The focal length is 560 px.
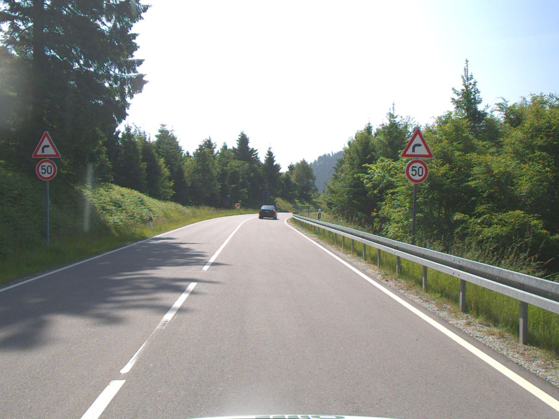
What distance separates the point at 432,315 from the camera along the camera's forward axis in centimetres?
792

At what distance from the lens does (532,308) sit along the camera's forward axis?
24.0 feet

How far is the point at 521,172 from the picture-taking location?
2135cm

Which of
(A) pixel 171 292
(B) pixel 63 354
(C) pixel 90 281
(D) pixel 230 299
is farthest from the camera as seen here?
(C) pixel 90 281

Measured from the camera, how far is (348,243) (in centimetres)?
2056

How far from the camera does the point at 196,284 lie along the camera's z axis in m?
10.4

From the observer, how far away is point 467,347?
608 centimetres

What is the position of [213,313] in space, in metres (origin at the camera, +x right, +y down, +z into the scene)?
(-0.90, 1.37, 7.75)

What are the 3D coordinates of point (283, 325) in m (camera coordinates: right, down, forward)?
(0.05, 1.40, 7.15)

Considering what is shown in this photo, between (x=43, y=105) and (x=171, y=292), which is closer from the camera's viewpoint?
(x=171, y=292)

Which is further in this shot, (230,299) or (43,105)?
(43,105)

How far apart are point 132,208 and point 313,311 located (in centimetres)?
2823

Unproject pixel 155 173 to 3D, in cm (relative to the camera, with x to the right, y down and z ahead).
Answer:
(-1262, -347, 5719)

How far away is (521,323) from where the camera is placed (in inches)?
281

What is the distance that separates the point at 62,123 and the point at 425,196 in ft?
58.3

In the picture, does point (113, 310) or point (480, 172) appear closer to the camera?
point (113, 310)

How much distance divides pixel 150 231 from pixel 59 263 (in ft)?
43.0

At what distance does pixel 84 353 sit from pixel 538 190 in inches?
692

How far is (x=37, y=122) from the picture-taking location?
94.3ft

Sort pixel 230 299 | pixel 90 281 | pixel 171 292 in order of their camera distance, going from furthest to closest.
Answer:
pixel 90 281
pixel 171 292
pixel 230 299

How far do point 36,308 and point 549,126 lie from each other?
18.4m

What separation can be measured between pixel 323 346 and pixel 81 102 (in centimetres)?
2474

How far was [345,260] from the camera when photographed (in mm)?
15338
